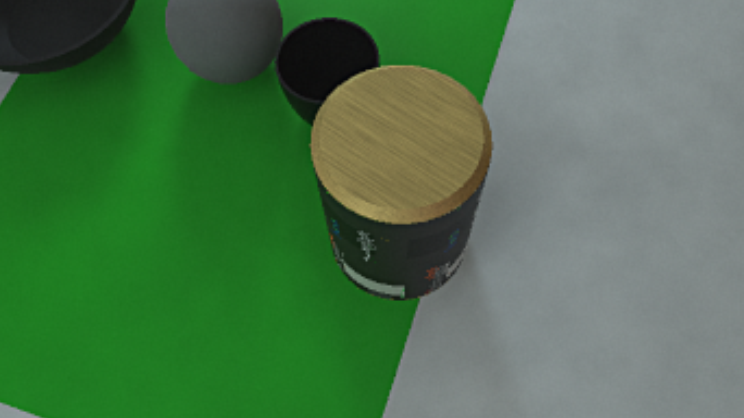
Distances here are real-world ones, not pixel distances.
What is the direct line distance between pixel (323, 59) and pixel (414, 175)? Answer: 16.4 centimeters
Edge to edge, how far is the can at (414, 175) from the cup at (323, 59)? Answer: 2.8 centimeters
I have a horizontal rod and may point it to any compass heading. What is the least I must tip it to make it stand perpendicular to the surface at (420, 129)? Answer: 90 degrees
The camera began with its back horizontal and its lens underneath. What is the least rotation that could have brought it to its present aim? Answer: 25 degrees
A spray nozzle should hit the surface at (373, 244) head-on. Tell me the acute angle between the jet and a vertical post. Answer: 90 degrees
